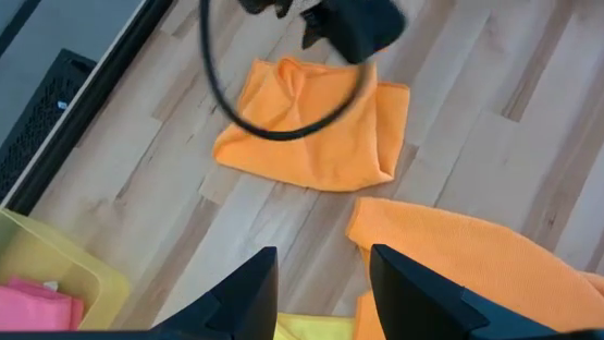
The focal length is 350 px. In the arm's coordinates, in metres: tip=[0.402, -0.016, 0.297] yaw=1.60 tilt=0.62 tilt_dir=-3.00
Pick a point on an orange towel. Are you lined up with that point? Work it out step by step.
Orange towel: at (343, 159)
Where the gripper would land if lowered vertically: (320, 285)
Offset right in the image ≈ 0.029 m
Offset up in the image ≈ 0.142 m
Image right, in the arm's axes = (cos(yaw), sin(yaw)) = (cos(1.60), sin(1.60)) = (-0.029, 1.000)
Image up, in the arm's axes = (-sin(yaw), cos(yaw)) = (-1.000, -0.029)
Move = offset right · image right + offset up · image up = 0.029 · (-0.029, 1.000) + 0.142 · (-1.000, -0.029) = (-0.143, 0.025) m
Goal = tip + move = (0.402, -0.016) + (-0.143, 0.025) = (0.259, 0.009) m
Length of the move = √((-0.143)² + 0.025²) = 0.145 m
Lined up (within 0.02 m)? 0.145 ≥ 0.02, so no
